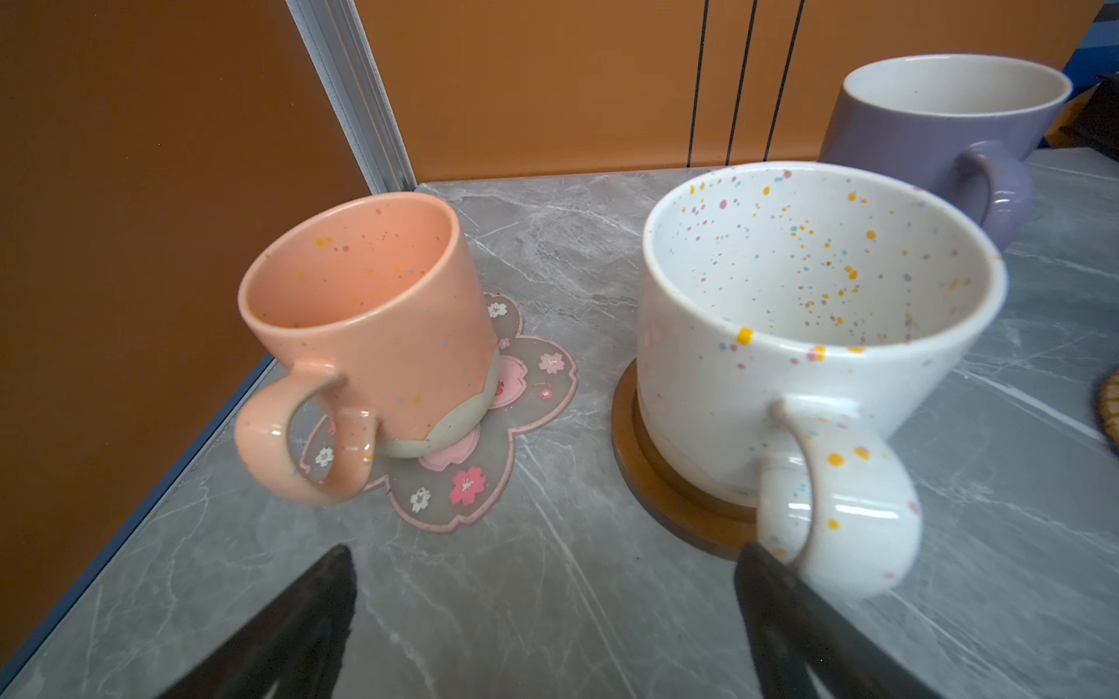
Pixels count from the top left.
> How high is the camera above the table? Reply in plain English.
The camera is 174 mm above the table.
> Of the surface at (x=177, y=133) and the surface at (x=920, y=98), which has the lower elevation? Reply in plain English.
Of the surface at (x=177, y=133) and the surface at (x=920, y=98), the surface at (x=920, y=98) is lower.
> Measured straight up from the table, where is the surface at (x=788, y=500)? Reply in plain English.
Measured up from the table, the surface at (x=788, y=500) is at 59 mm.
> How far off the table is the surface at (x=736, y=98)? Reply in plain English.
Measured up from the table, the surface at (x=736, y=98) is at 39 mm.
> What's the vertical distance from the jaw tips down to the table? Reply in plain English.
The tool tip's height over the table is 73 mm.
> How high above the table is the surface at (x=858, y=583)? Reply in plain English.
Relative to the table, the height of the surface at (x=858, y=583) is 80 mm.
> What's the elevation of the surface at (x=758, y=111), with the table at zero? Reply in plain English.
Relative to the table, the height of the surface at (x=758, y=111) is 27 mm.
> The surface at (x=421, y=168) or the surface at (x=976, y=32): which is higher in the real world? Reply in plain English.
The one that's higher is the surface at (x=976, y=32).
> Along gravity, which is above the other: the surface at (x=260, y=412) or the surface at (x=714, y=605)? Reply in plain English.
The one that's higher is the surface at (x=260, y=412).
